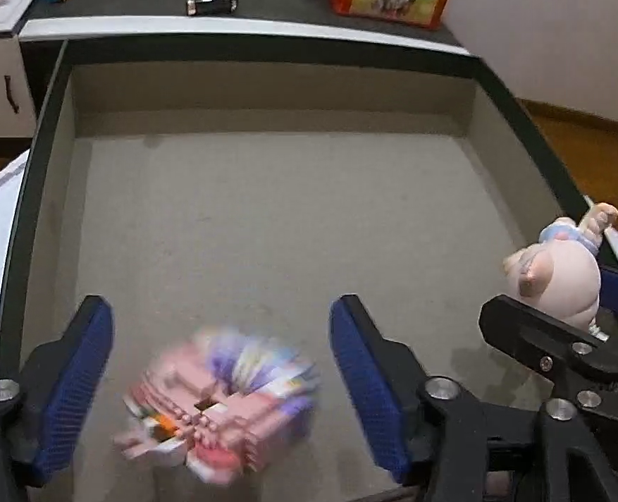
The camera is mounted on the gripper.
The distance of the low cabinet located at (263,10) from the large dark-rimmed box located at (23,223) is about 1.011 metres.
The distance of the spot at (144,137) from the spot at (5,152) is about 1.106 metres.
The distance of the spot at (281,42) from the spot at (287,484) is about 0.227 metres.
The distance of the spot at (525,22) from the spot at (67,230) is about 1.758 metres.
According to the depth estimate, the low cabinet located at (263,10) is 0.959 metres from the camera.
